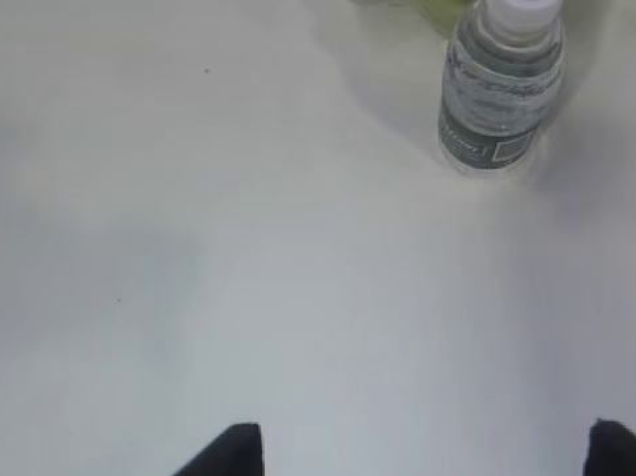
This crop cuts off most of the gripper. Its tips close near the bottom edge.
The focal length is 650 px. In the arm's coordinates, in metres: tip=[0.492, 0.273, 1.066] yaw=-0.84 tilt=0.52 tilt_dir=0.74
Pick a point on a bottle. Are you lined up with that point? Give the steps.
Bottle: at (503, 79)
Where the gripper would land: (418, 417)
Error right in the image ≈ 0.037 m
Error up in the image ≈ 0.159 m
Image right, in the arm's axes = (cos(yaw), sin(yaw)) = (cos(-0.84), sin(-0.84)) = (0.667, -0.745)
Image up, in the arm's axes = (-sin(yaw), cos(yaw)) = (0.745, 0.667)
Move = error right · image right + error up · image up = 0.037 · (0.667, -0.745) + 0.159 · (0.745, 0.667) = (0.143, 0.078) m
New position = tip + move = (0.492, 0.273) + (0.143, 0.078) = (0.635, 0.351) m
Length of the move = √(0.143² + 0.078²) = 0.163 m
Lined up (within 0.02 m)? 0.163 ≥ 0.02, so no
